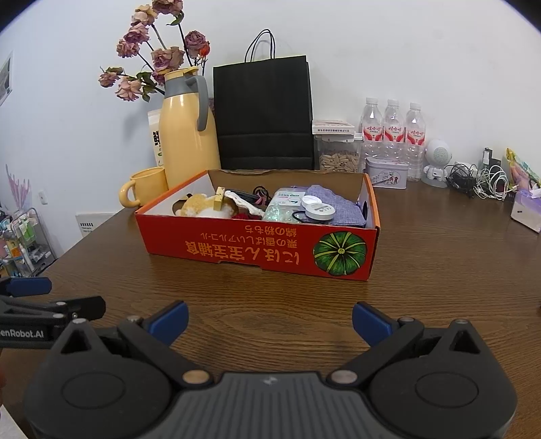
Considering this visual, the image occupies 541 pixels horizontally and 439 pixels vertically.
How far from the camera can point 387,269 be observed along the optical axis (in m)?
0.294

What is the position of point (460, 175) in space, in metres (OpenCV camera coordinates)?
(0.541, -0.141, 0.565)

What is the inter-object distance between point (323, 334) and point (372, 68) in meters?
0.691

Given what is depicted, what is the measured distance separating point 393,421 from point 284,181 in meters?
0.471

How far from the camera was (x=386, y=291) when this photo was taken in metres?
0.258

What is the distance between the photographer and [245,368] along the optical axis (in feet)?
0.609

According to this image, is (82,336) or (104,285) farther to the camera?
(104,285)

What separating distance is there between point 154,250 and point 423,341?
369 mm

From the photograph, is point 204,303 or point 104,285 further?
point 104,285

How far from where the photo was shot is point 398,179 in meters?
0.566

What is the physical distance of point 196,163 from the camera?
546 mm

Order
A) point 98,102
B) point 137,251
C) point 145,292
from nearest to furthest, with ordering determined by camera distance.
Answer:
point 145,292
point 137,251
point 98,102

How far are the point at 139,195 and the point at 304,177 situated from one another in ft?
1.309

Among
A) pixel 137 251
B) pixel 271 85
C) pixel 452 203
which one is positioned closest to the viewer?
pixel 137 251

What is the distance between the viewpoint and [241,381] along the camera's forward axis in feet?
0.165

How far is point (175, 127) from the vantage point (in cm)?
50.8

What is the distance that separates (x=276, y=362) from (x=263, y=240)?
13.8 centimetres

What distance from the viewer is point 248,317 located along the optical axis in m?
0.240

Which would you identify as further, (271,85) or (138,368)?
(271,85)

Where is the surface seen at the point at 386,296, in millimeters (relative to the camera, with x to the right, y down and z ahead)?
(130, 83, 249)

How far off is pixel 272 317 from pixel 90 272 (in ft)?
1.022

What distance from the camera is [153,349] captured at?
0.204ft

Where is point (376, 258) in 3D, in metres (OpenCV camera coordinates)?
(0.144, 0.050, 0.317)
